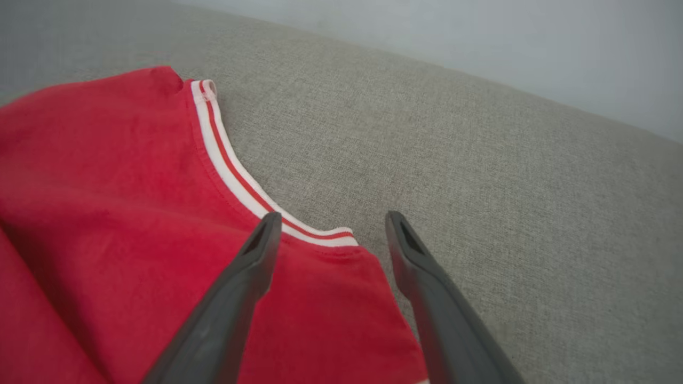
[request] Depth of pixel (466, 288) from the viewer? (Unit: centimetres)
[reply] 11.9 centimetres.
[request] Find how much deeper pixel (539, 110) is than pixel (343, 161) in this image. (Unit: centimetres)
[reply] 5.6 centimetres.
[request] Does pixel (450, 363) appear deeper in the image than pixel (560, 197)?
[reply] No.
